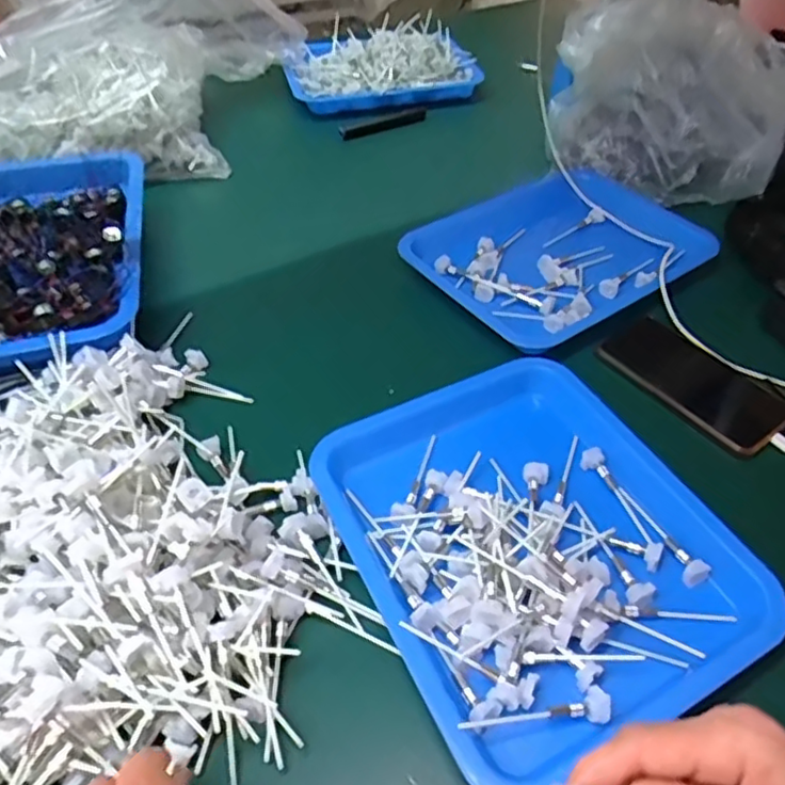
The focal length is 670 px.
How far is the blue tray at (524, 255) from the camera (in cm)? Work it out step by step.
Edges: (399, 253), (719, 245)
Physical span ≈ 33.7 cm
Span in pixels = √((719 - 399)² + (253 - 245)²) = 320 px
Depth = focal length × physical span / span in pixels = 670 × 33.7 / 320 = 70.6 cm
